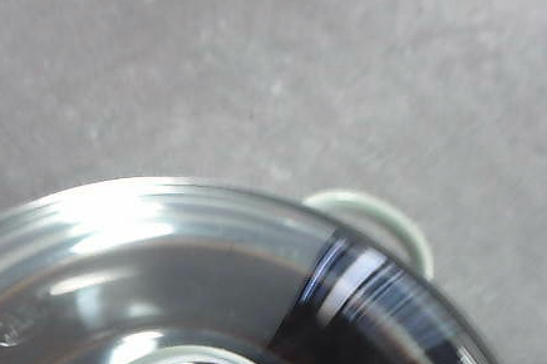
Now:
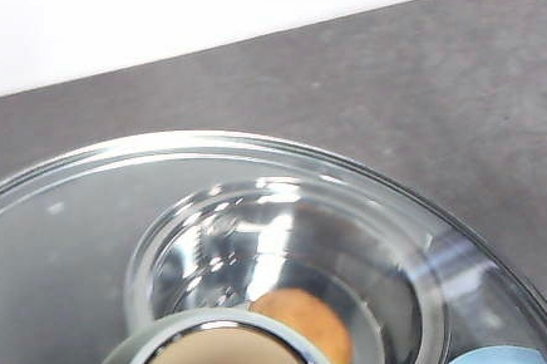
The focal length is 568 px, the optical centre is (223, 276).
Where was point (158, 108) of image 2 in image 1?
out of view
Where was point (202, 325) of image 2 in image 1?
moved
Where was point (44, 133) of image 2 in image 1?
out of view
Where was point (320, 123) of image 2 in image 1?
[167, 58]
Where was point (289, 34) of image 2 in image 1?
out of view
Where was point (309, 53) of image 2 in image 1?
out of view
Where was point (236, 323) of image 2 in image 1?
moved
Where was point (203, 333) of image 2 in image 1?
moved
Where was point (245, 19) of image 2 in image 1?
out of view
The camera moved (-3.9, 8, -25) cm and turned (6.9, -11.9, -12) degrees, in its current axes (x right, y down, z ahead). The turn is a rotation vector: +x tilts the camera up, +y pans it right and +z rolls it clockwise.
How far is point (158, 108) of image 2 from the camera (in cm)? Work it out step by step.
Match in image 1: out of view, so can't triangulate
Depth: about 74.2 cm
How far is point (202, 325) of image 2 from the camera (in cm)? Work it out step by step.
Match in image 1: it moved, so can't triangulate
Depth: about 12.0 cm
